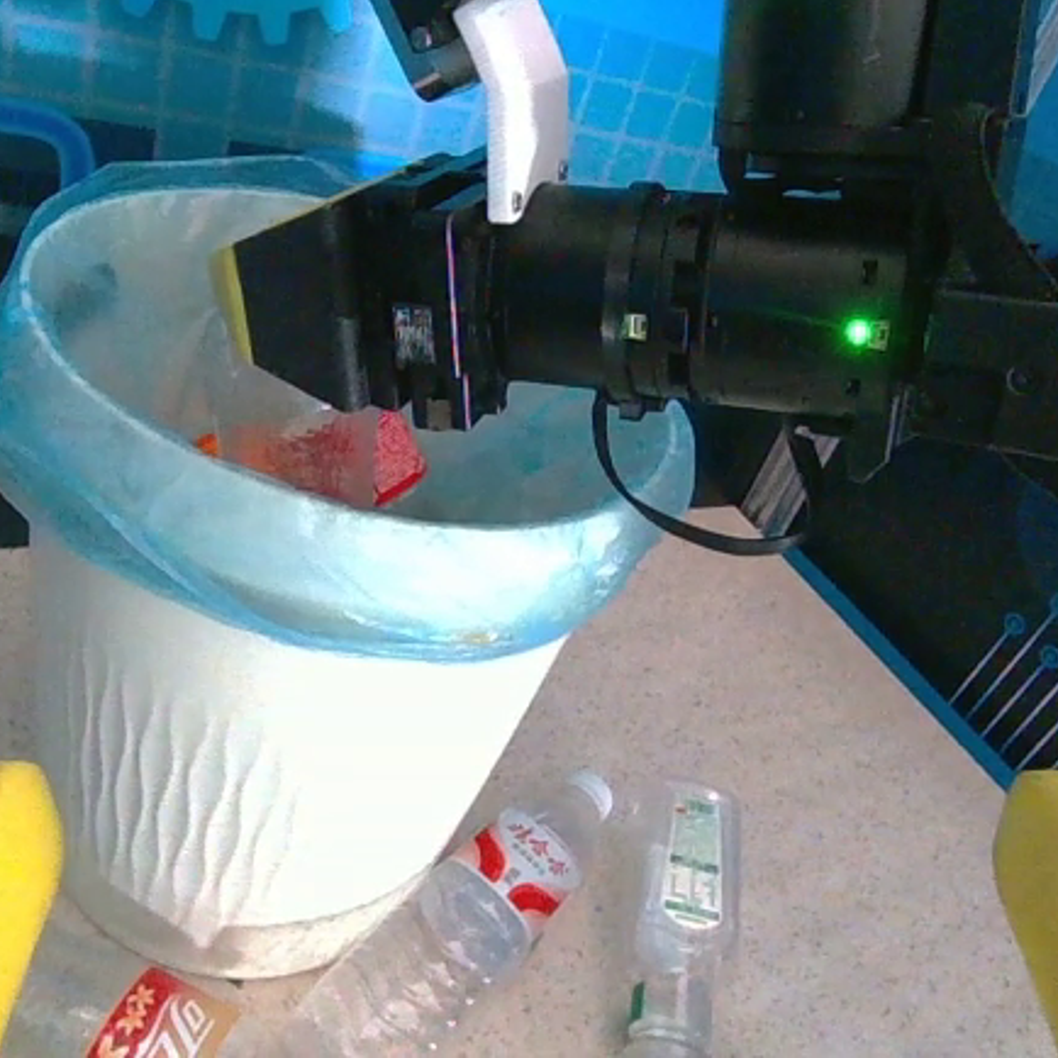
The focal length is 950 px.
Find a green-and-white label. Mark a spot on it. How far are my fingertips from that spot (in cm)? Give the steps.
Where the fingertips would meet: pixel (522, 820), depth ≈ 9.3 cm
Green-and-white label: pixel (691, 886), depth ≈ 49.9 cm
Forward = object depth - fingertip depth = 49.9 - 9.3 = 40.6 cm
Right of the fingertips ≈ 9.5 cm
Down from the fingertips ≈ 18.5 cm
Distance = √(forward² + right² + down²) = √(40.6² + 9.5² + 18.5²) = 45.6 cm
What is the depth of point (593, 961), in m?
0.51
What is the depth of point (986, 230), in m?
0.20
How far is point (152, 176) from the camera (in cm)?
41.2
